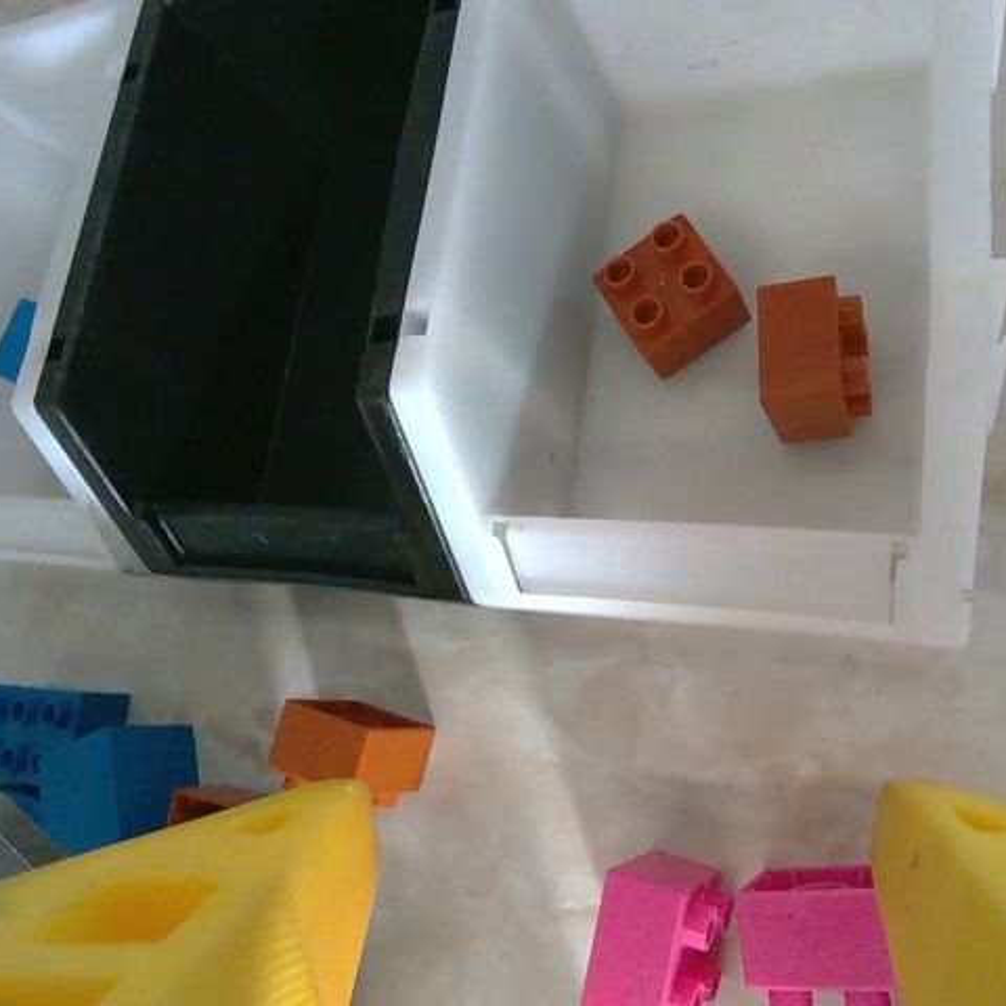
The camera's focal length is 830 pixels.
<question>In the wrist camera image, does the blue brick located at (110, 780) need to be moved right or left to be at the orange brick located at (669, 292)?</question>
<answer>Right.</answer>
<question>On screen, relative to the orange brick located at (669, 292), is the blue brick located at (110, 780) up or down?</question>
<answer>Down.</answer>
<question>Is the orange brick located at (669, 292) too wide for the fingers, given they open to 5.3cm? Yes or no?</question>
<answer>No.</answer>
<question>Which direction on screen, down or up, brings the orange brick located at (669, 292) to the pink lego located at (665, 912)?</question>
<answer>Down.</answer>
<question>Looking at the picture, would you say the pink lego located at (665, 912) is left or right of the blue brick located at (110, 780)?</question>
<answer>Right.</answer>
